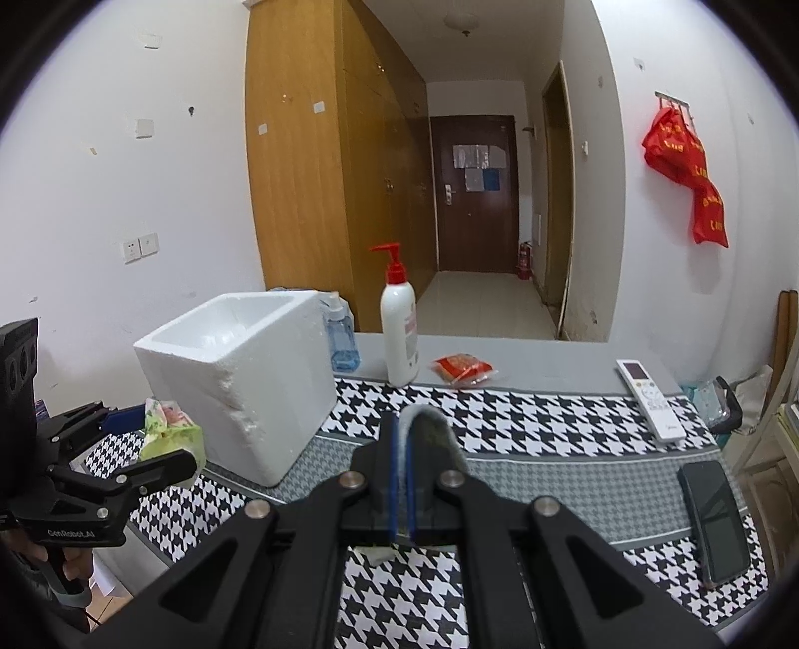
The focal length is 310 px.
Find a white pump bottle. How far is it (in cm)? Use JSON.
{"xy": [399, 329], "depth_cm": 39.9}
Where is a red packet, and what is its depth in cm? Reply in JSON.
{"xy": [461, 369], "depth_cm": 42.4}
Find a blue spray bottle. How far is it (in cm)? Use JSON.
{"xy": [342, 340], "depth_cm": 47.0}
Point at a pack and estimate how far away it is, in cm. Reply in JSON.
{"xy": [169, 429], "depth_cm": 14.1}
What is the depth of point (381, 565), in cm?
20.4
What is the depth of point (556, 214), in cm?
224.6
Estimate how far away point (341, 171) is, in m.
1.271
